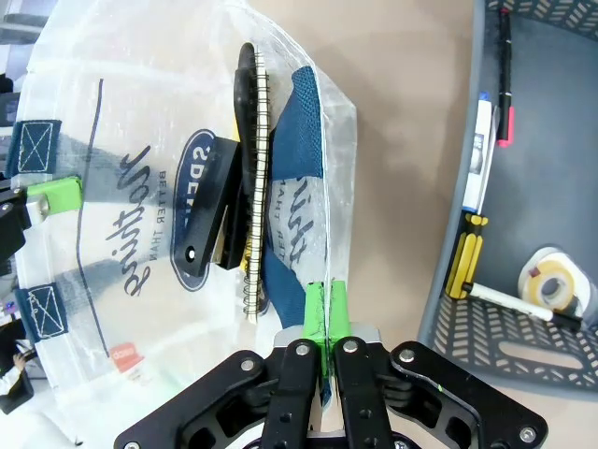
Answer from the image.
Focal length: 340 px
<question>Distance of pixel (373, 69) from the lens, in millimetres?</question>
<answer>About 317 mm from the camera.</answer>
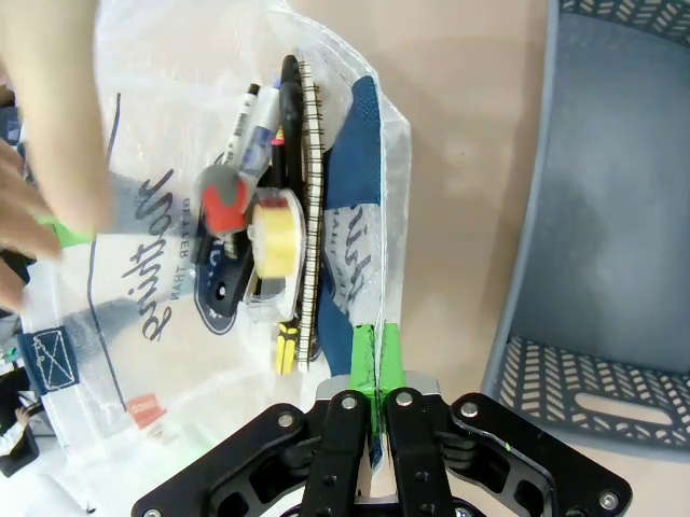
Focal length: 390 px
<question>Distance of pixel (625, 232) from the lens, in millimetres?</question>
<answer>About 248 mm from the camera.</answer>
